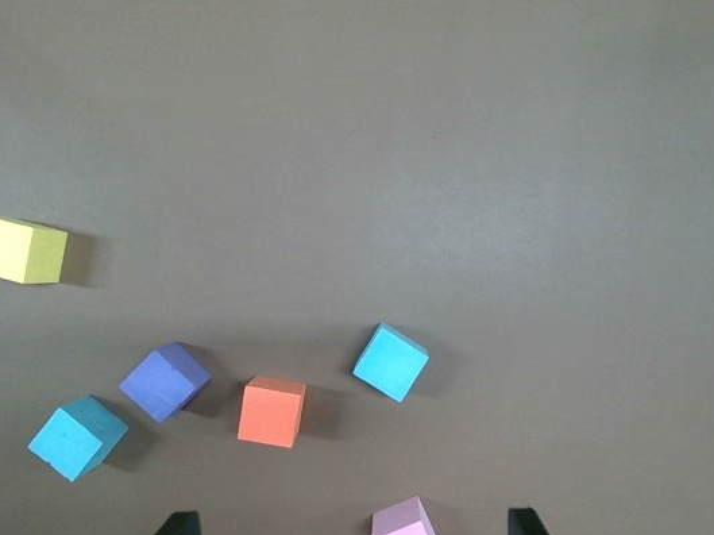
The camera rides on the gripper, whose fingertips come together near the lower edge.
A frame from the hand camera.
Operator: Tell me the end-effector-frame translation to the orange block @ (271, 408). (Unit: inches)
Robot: left: 4.4, down: 2.9, forward: 15.3
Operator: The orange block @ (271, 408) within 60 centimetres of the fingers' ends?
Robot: yes
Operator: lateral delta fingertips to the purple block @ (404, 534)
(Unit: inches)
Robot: right: 1.2
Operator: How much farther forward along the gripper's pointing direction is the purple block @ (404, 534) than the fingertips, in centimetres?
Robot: 38.8
